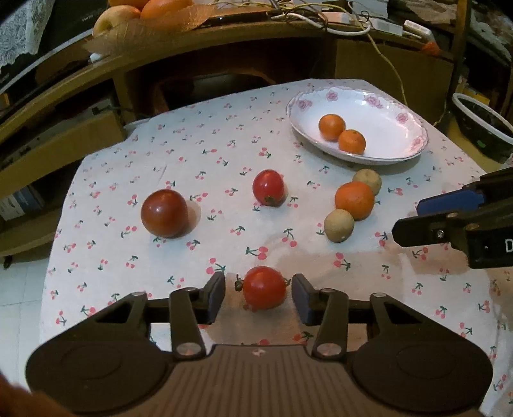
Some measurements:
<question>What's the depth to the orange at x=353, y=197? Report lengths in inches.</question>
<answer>roughly 7.2 inches</answer>
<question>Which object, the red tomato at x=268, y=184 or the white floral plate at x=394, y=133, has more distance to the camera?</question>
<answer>the white floral plate</answer>
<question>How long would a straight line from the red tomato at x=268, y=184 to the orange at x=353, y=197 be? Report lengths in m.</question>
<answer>roughly 0.072 metres</answer>
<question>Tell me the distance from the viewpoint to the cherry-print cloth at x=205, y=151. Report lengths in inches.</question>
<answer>roughly 10.8 inches</answer>
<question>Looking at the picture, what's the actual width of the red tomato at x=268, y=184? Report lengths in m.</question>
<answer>roughly 0.028 metres</answer>
